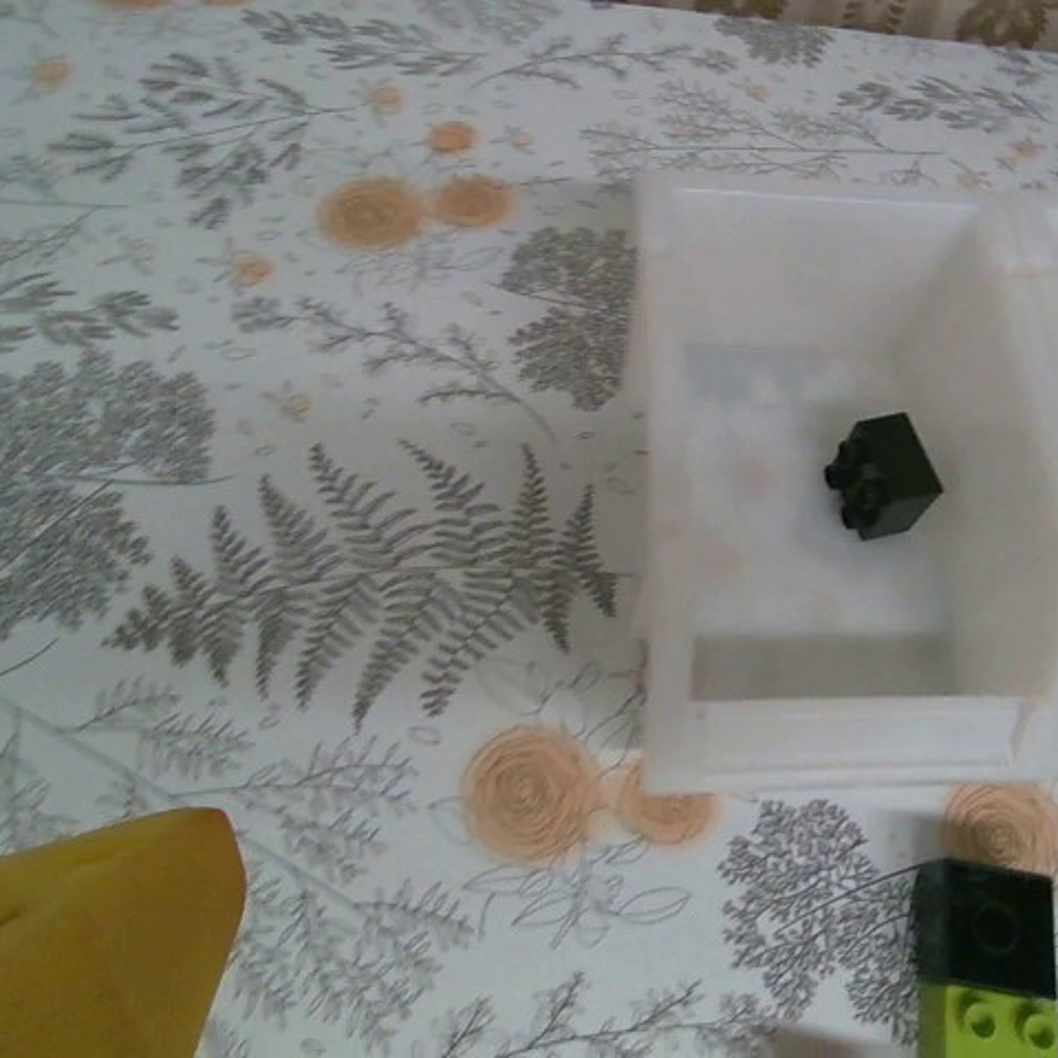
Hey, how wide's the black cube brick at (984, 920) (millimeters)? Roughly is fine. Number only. 36
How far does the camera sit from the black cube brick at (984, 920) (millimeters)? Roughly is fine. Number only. 234
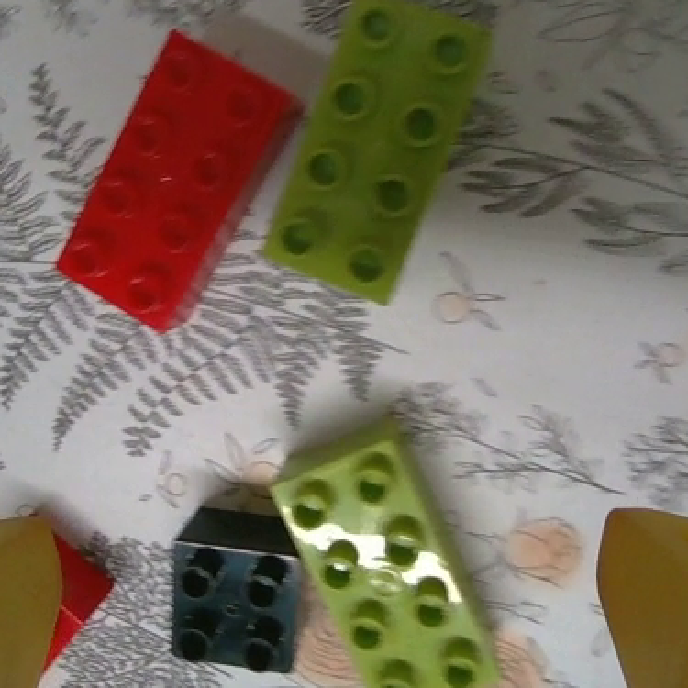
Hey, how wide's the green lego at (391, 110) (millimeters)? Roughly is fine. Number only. 31
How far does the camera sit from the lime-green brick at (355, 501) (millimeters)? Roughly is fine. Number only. 165
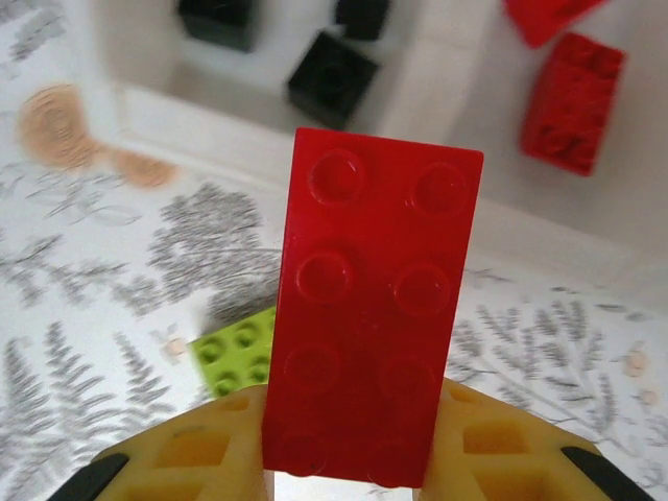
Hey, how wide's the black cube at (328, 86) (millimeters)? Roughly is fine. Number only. 30
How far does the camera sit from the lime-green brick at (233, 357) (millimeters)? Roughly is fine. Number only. 174
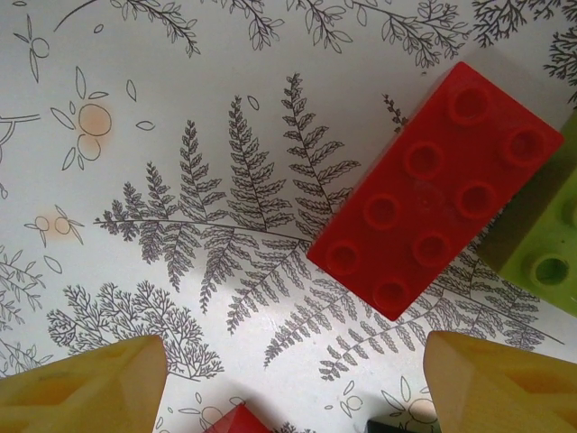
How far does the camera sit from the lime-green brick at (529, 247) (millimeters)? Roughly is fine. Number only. 89
